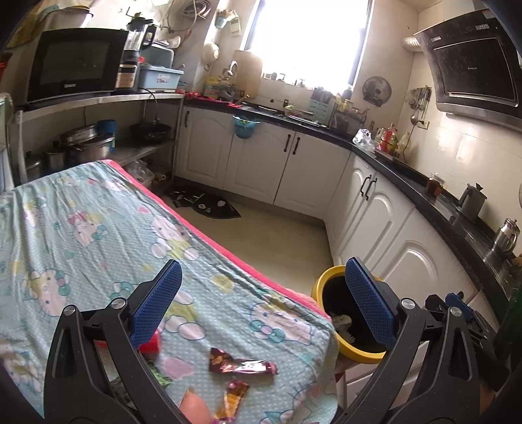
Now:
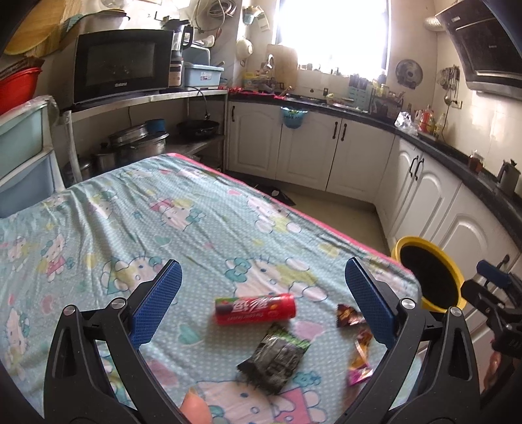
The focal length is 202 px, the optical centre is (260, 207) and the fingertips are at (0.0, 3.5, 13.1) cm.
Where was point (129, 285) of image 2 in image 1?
[38, 294]
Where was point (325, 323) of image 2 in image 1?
[196, 364]
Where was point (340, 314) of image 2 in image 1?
[212, 359]
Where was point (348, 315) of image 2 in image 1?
[221, 362]
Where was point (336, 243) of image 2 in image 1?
[233, 275]
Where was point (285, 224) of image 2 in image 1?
[183, 249]
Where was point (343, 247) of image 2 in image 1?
[241, 281]
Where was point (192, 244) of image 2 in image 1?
[90, 262]
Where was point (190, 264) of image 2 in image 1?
[84, 281]
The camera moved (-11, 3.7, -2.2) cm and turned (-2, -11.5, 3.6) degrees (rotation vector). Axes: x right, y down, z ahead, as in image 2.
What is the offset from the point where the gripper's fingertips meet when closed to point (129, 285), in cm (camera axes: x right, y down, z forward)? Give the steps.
Same point in image 1: (38, 294)
Lens distortion: too large to triangulate
Depth by eye ~ 22.0 cm
Right of the camera ~ -18.2 cm
Down from the camera ~ 10.7 cm
Offset = (right, down, depth) - fingertips = (-18.2, 10.7, 22.0) - (0.0, 3.5, 13.1) = (-18.2, 7.2, 8.9) cm
Between the fingers? no
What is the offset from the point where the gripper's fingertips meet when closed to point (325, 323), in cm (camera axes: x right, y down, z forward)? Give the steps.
Same point in image 1: (196, 364)
Lens distortion: too large to triangulate
Depth by eye ~ 21.6 cm
Right of the camera ~ 8.3 cm
Down from the camera ~ 14.7 cm
Offset = (right, down, depth) - fingertips = (8.3, 14.7, 21.6) - (0.0, 3.5, 13.1) = (8.3, 11.2, 8.5) cm
Between the fingers? no
